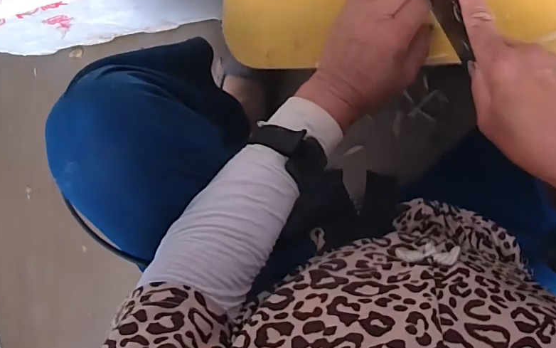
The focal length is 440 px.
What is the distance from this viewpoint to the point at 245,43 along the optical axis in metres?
0.40

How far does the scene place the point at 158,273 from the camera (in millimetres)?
270

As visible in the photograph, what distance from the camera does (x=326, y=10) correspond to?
390mm

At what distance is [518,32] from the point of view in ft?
1.22

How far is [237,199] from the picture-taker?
304mm

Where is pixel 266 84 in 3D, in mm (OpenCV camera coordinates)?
(-17, -127, 619)

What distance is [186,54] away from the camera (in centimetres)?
51.3

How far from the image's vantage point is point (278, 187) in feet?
1.04

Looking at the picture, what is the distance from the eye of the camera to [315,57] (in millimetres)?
402

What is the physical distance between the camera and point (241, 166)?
1.041ft

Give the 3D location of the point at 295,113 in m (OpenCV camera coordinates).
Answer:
(0.013, -0.048, 0.345)
